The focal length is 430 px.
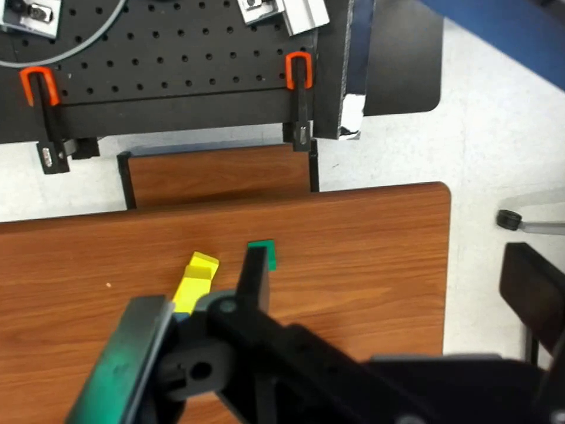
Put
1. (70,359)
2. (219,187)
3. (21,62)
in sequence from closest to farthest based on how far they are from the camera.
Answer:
(21,62) < (70,359) < (219,187)

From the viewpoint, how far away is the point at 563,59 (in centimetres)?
24.0

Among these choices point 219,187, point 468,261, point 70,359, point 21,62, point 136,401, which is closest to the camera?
point 136,401

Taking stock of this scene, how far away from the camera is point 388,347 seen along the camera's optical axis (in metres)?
0.553

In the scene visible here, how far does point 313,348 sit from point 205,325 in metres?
0.036

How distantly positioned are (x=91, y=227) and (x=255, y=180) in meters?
0.716

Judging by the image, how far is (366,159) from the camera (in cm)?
120.3

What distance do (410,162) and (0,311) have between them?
101.4 cm

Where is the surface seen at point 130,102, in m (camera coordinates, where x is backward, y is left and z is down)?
(-0.482, 0.163, -0.118)

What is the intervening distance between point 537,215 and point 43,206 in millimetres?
1419

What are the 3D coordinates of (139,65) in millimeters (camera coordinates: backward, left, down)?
(-462, 147, -152)

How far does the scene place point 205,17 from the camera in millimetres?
448

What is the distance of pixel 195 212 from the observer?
485mm

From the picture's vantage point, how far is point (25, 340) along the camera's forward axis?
51.2 centimetres

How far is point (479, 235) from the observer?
1.292 metres

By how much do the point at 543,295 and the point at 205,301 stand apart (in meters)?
0.102

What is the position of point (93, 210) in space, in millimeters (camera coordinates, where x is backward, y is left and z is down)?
(-1205, 505, -4)

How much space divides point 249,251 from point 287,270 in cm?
36.6

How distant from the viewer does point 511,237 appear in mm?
1305

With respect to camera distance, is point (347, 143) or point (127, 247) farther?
point (347, 143)

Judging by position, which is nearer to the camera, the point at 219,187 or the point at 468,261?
the point at 219,187

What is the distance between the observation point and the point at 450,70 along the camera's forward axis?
1141 mm
